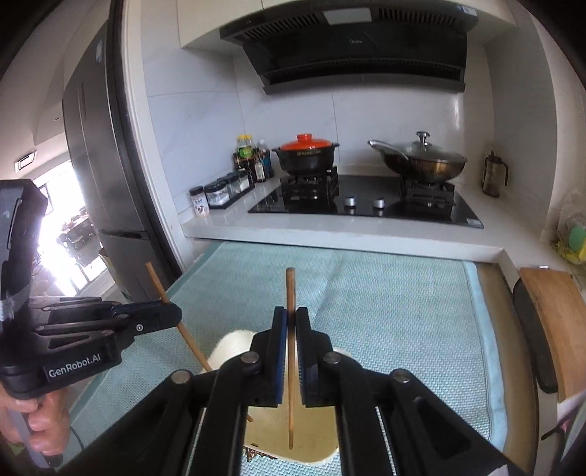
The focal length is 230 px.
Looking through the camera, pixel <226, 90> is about 86.2 cm away.
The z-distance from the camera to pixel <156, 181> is 63.8 cm.
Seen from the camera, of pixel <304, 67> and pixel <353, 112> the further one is pixel <353, 112>.
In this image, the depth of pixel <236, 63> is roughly 84.4 cm.
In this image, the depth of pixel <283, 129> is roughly 100.1 cm.
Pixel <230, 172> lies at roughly 97.8 cm from the camera.
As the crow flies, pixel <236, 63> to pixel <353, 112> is 67.3 cm.
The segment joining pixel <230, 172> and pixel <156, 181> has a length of 40.3 cm.
